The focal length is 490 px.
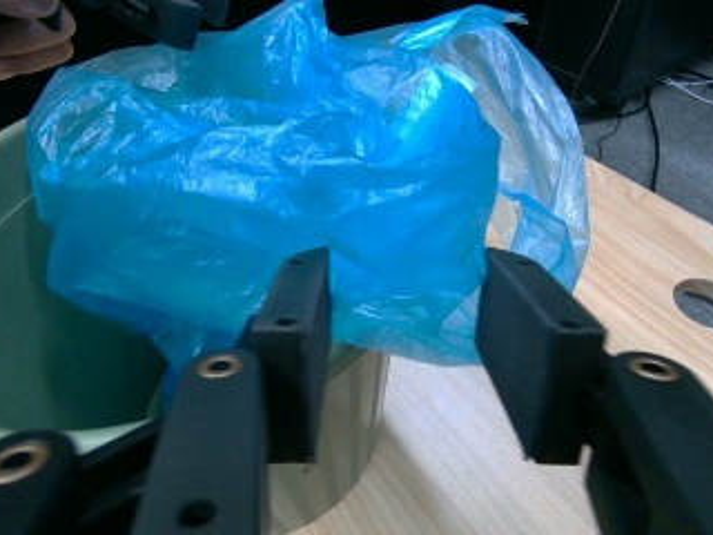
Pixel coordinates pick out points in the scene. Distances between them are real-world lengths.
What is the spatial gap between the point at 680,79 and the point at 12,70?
2091mm

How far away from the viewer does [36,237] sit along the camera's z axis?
9.63 inches

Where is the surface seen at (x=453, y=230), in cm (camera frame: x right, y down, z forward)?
(2.3, -0.9, 11.7)

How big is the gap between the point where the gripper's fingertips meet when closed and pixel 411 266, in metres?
0.011

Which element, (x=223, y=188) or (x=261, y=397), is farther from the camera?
(x=223, y=188)

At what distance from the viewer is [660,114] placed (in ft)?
5.290

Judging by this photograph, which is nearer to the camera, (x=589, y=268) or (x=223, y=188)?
(x=223, y=188)

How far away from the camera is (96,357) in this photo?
277mm

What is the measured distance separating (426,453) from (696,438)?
27.8cm

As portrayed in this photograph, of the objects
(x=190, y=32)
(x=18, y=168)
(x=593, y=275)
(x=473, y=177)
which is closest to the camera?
(x=473, y=177)

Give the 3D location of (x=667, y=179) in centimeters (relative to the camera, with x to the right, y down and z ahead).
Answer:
(90.0, -25.5, 139.0)

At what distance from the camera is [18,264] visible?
0.774 ft

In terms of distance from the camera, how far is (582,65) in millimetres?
1498

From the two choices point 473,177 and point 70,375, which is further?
point 70,375

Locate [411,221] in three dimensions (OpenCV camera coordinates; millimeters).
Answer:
(14, -11, 120)

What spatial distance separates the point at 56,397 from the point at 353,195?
21.1 centimetres

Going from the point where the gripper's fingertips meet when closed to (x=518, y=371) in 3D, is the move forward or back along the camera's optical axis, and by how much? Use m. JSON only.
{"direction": "back", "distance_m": 0.029}

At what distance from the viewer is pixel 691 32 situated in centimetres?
158.5

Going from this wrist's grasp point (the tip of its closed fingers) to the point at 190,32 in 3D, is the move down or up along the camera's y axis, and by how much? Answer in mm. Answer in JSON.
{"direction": "up", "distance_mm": 107}

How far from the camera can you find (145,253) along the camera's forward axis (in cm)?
15.5

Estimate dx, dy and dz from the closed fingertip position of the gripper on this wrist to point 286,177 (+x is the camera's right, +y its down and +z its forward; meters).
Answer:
(-0.029, -0.032, 0.024)

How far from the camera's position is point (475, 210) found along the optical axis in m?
0.118

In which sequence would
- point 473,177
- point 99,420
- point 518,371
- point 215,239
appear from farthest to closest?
point 99,420, point 215,239, point 473,177, point 518,371

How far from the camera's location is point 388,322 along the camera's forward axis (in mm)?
119

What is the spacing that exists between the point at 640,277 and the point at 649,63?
1490mm

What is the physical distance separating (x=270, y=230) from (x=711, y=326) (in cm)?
37.6

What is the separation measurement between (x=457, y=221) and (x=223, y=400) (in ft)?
0.244
